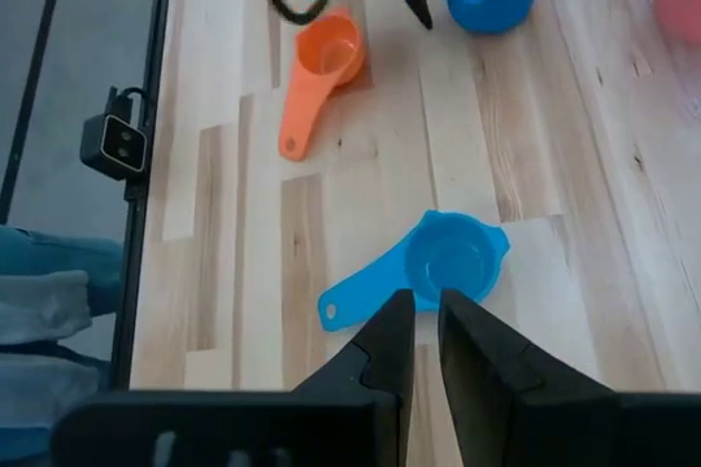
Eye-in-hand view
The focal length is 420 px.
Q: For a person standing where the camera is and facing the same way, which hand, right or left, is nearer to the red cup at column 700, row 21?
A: Right.
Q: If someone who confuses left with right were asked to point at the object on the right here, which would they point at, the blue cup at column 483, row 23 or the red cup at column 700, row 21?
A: The blue cup.
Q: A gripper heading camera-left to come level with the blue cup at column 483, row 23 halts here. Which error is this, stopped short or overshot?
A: Overshot.
